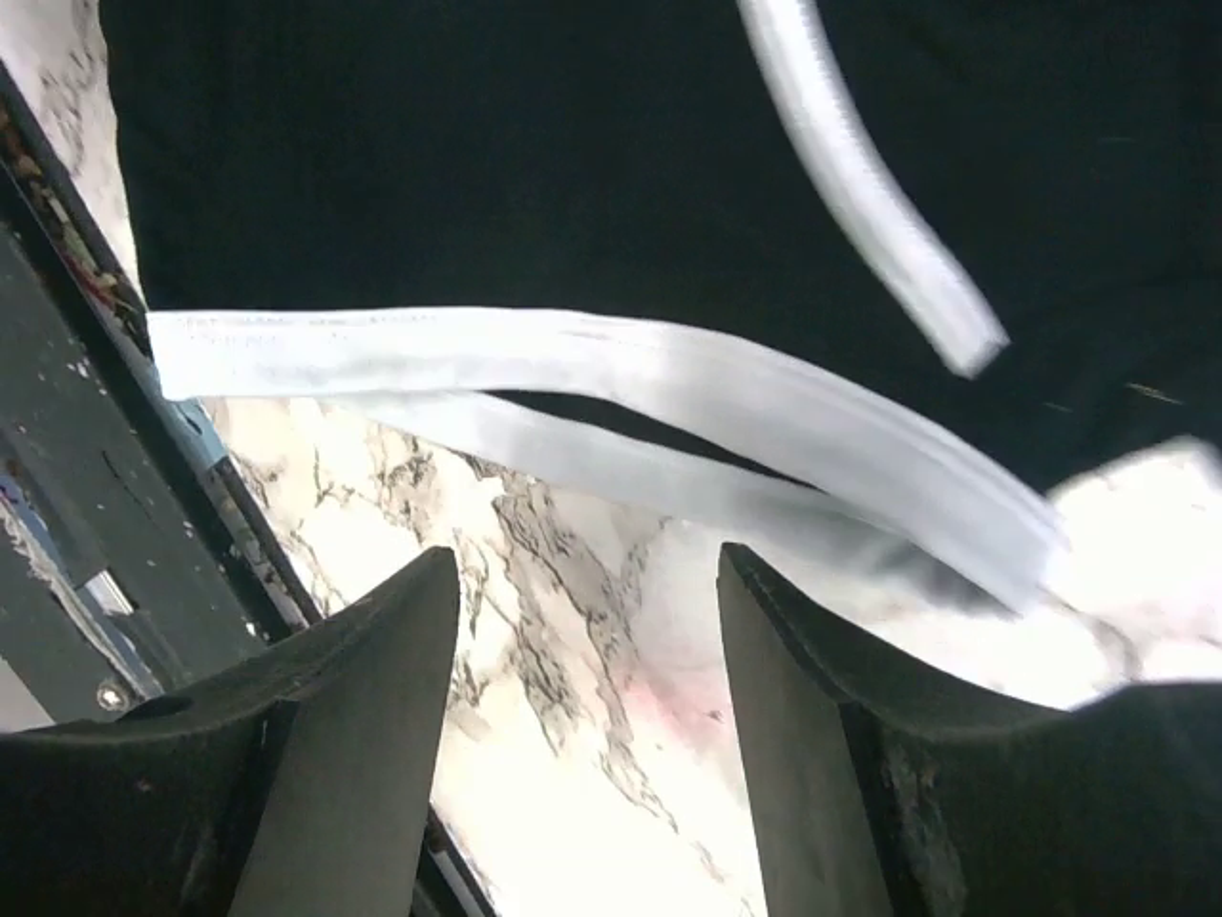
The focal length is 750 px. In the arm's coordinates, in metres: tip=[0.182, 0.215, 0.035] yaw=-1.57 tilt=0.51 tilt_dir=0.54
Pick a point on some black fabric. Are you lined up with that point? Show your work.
Black fabric: at (358, 153)
Where the gripper would land: (619, 504)
Offset right in the image ≈ -0.050 m
Offset up in the image ≈ 0.075 m
Image right, in the arm's axes = (cos(yaw), sin(yaw)) = (cos(-1.57), sin(-1.57)) = (0.001, -1.000)
Image up, in the arm's axes = (-sin(yaw), cos(yaw)) = (1.000, 0.001)
Move = offset right · image right + offset up · image up = -0.050 · (0.001, -1.000) + 0.075 · (1.000, 0.001) = (0.075, 0.050) m
Target = tip + move = (0.182, 0.215) + (0.075, 0.050) = (0.257, 0.265) m
Length of the move = √(0.075² + 0.050²) = 0.090 m
Lined up (within 0.02 m)? 0.090 ≥ 0.02, so no
